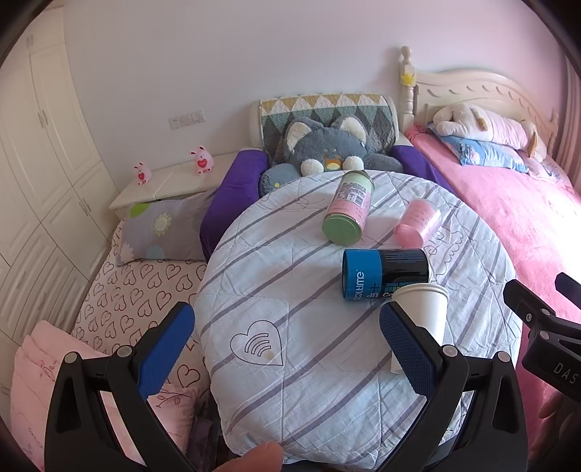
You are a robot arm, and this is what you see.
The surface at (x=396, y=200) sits 42 centimetres from the camera.
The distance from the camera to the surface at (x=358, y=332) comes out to 25 centimetres.
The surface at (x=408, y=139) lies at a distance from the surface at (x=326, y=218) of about 106 centimetres.
